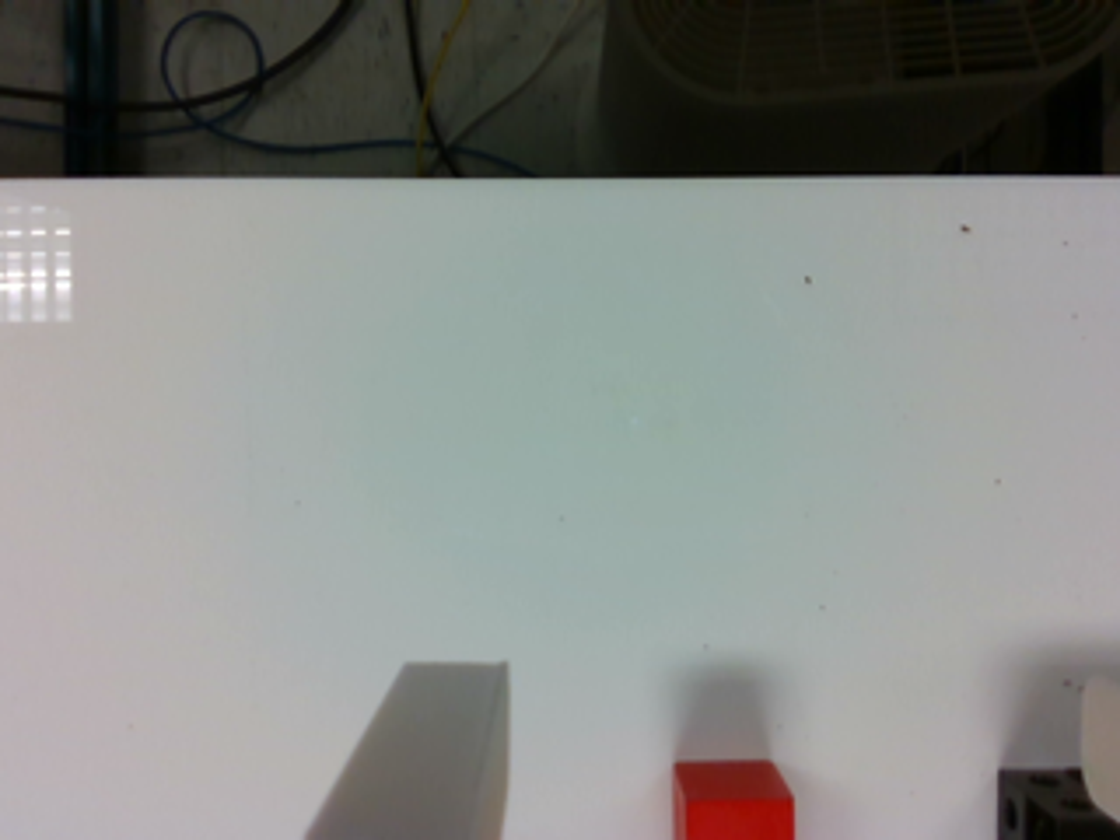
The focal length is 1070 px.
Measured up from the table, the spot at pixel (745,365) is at 0.000m.
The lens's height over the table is 0.308m.
